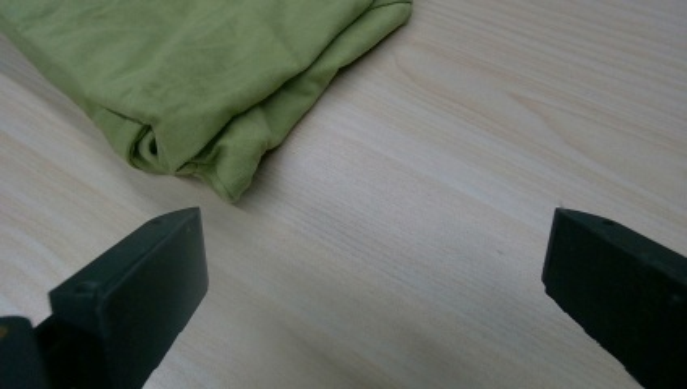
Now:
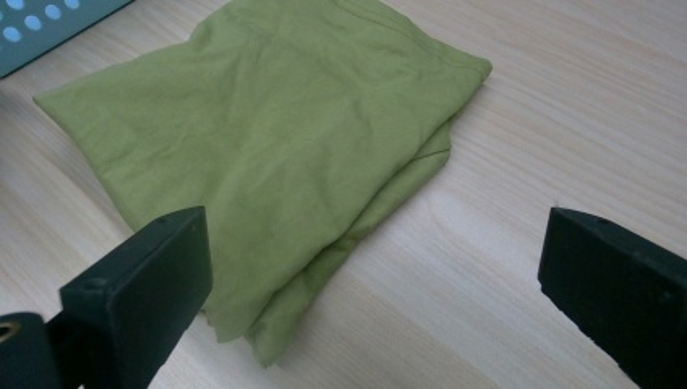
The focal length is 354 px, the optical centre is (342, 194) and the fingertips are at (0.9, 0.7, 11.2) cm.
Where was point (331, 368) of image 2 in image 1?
[307, 209]
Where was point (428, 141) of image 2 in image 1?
out of view
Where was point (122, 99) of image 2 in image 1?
out of view
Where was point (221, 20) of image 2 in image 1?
out of view
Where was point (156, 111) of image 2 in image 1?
out of view
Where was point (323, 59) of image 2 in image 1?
out of view
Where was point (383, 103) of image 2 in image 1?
out of view
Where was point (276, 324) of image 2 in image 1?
[238, 147]
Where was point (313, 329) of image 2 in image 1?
[284, 176]
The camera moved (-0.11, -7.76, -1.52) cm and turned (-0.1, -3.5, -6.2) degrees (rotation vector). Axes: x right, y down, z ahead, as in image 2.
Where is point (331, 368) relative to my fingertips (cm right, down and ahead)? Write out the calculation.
Same point in image 1: (307, 209)
Lens distortion: small
With the camera's turn undone = (307, 209) rotated by (0.1, 3.5, 6.2) degrees = (327, 206)
Parallax in y = 206 - 368 = -162 px
Pixels from centre = 206 - 194 = 12 px
Depth = (focal length × move down - pixels from centre × move ahead) / parallax = (354 × (-7.76) - 12 × (-1.52)) / (-162) = (-2747.04 - (-18.24)) / (-162) = -2728.8 / (-162) = 16.8 cm
Right of the camera = (x - centre x) × depth / focal length = (331 - 342) × 16.8 / 354 = -0.5 cm
Down from the camera = (y - centre y) × depth / focal length = (368 - 194) × 16.8 / 354 = 8.3 cm
Offset = (right, down, depth) - fingertips = (-0.5, 8.3, 16.8) - (0.9, 0.7, 11.2) = (-1.4, 7.6, 5.6) cm
Would closing now pinch that exact spot? no
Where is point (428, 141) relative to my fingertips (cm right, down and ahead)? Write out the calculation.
Same point in image 1: out of view, so can't triangulate
Depth ≈ 20.5 cm
Right of the camera = (x - centre x) × depth / focal length = (428 - 342) × 20.5 / 354 = 5.0 cm
Down from the camera = (y - centre y) × depth / focal length = (141 - 194) × 20.5 / 354 = -3.1 cm
Offset = (right, down, depth) - fingertips = (5.0, -3.1, 20.5) - (0.9, 0.7, 11.2) = (4.1, -3.8, 9.3) cm
Would closing now pinch that exact spot? no
